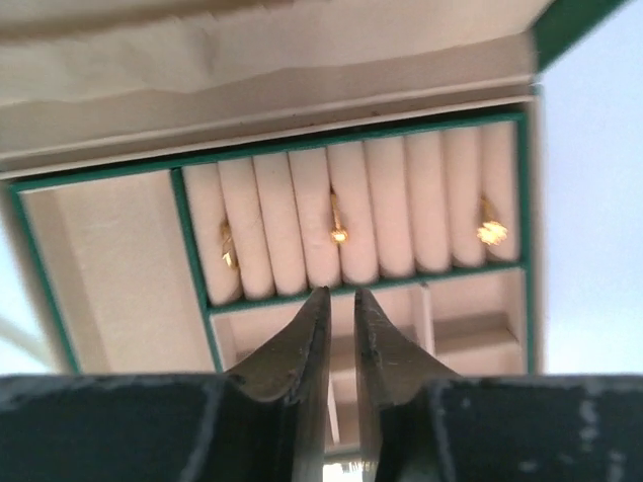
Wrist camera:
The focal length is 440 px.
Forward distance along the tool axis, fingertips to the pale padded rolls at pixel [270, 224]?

Around 4.5 cm.

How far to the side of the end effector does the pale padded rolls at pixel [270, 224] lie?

Left 3.1 cm.

